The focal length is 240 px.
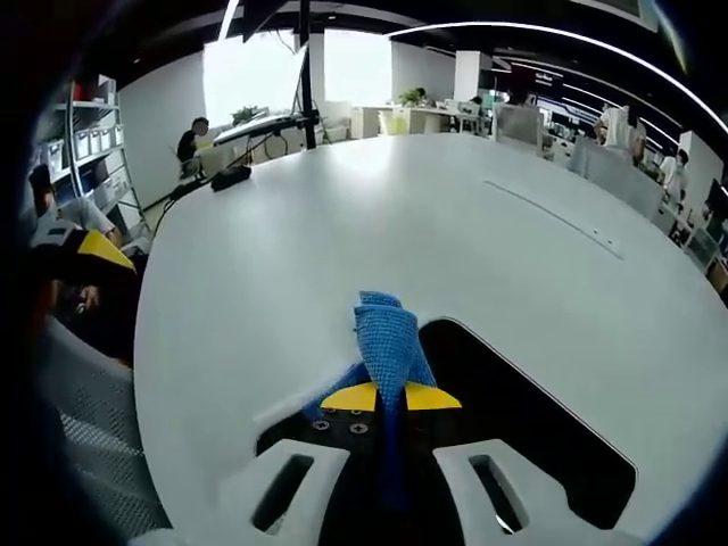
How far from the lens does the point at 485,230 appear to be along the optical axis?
26.1 centimetres

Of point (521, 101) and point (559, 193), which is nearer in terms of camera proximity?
point (559, 193)

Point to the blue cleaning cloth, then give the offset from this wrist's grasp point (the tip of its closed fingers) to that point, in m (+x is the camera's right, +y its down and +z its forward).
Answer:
(387, 338), offset (-0.007, -0.027, -0.021)

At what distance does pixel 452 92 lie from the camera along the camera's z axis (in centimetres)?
406.2

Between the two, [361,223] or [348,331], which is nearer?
[348,331]

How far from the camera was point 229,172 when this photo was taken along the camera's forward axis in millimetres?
422

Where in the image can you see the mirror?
(535,438)

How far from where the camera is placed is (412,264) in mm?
213

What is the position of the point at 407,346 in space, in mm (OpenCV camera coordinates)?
(14, 33, 108)

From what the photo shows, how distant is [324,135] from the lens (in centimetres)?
372.6

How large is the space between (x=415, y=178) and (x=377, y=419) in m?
0.39

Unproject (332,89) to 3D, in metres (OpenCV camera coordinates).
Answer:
(-0.849, -3.558, 3.468)

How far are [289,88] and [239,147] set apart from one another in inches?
73.65

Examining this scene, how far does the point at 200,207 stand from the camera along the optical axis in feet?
1.16

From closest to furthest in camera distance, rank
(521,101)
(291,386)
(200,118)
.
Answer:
(291,386), (521,101), (200,118)

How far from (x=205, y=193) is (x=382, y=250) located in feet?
1.50

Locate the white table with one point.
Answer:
(375, 216)

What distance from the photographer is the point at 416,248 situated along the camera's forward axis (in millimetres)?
231

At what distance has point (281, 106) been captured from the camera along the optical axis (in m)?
2.86

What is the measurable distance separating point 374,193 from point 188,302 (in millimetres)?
279
